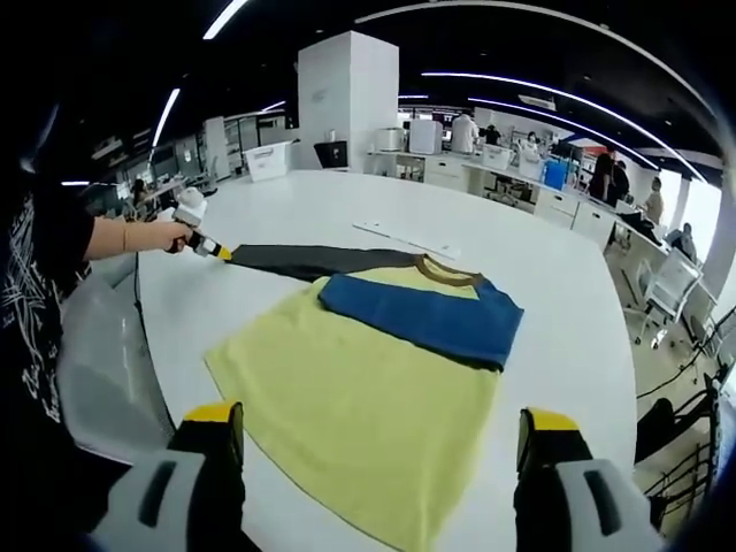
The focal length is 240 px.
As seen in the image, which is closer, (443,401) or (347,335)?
(443,401)

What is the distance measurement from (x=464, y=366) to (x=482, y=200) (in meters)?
0.84

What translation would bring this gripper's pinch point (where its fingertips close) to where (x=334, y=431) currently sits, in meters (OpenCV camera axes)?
(-0.057, 0.087, 0.094)

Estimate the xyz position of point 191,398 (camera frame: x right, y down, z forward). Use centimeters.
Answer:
(-24.8, 13.7, 22.9)

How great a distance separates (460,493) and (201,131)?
7548mm

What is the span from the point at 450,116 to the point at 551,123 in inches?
131.78

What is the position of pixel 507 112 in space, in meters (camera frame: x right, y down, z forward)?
(3.635, -5.159, 4.608)

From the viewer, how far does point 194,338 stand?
1.018 feet

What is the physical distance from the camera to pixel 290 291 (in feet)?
1.34

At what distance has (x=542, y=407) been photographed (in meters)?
0.23

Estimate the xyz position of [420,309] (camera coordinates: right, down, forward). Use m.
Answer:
(0.064, 0.022, 0.365)

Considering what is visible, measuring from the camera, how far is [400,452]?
0.20 metres

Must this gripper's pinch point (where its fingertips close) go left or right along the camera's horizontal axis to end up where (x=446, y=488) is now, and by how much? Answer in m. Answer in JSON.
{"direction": "right", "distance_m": 0.054}

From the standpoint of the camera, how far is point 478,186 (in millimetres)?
2560

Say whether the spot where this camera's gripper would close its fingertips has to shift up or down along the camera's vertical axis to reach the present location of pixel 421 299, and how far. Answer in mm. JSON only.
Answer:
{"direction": "up", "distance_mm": 49}

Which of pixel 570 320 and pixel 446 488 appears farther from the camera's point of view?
pixel 570 320

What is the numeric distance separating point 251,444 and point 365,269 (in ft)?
1.15

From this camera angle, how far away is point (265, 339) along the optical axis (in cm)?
31.6

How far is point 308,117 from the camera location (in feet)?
7.92

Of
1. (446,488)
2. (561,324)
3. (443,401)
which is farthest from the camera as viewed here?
(561,324)

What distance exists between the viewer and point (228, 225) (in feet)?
2.27

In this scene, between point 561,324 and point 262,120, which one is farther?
point 262,120

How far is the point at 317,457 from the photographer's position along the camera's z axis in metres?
0.20

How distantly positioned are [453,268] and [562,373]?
291 mm

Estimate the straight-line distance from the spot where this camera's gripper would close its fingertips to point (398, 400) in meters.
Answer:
0.14

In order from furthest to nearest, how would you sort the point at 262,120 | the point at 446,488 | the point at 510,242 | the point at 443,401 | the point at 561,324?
the point at 262,120, the point at 510,242, the point at 561,324, the point at 443,401, the point at 446,488

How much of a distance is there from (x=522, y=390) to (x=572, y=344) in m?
0.15
